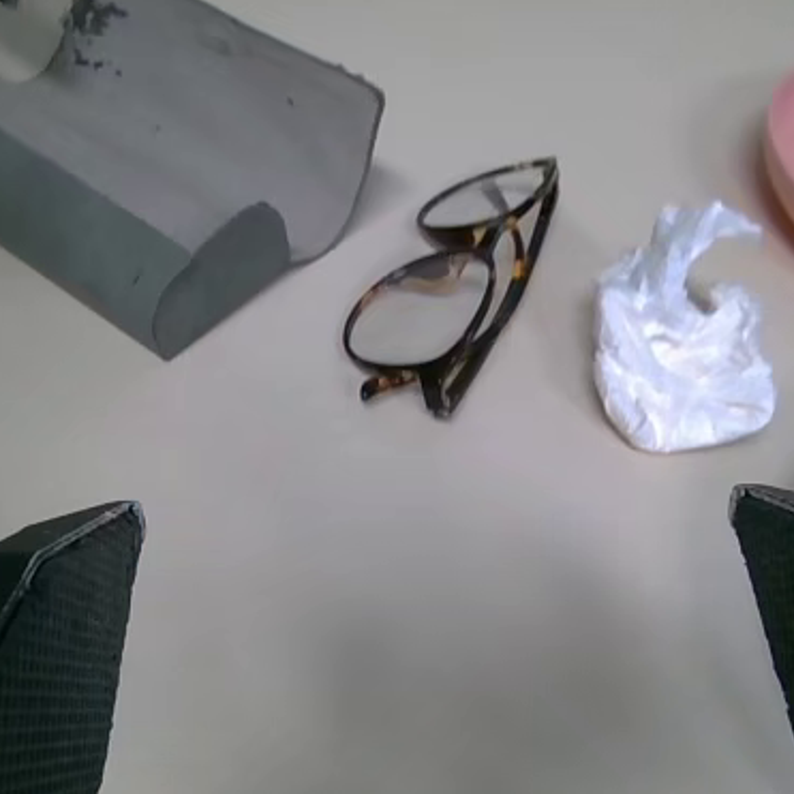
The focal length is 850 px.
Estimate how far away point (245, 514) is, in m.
0.226
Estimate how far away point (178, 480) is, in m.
0.231
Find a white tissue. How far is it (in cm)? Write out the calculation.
Location: (683, 373)
Edge pixels: (596, 334), (758, 321)
Apparent size = √((758 − 596)² + (334 − 321)²) = 163 px
Physical size ≈ 4.9 cm
Distance from the camera = focal length × physical size / apparent size = 850 × 4.9 / 163 = 25.6 cm
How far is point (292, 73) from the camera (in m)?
0.298
